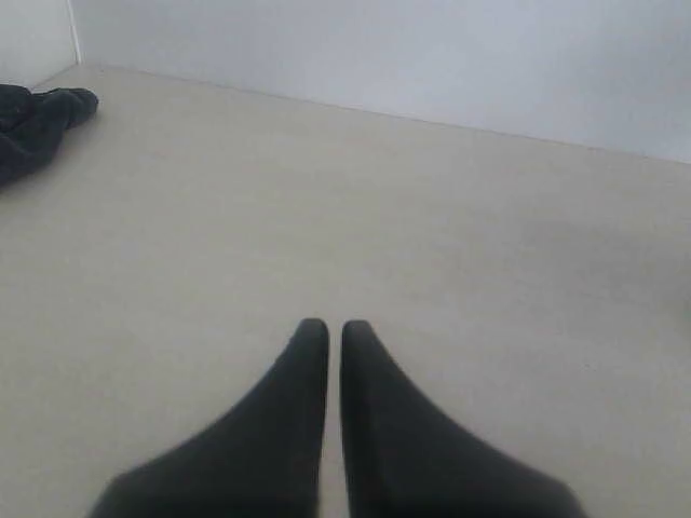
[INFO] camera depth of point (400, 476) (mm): 58
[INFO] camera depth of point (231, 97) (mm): 699
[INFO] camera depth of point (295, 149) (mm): 590
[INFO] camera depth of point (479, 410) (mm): 321
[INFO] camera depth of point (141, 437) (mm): 286
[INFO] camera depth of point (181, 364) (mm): 329
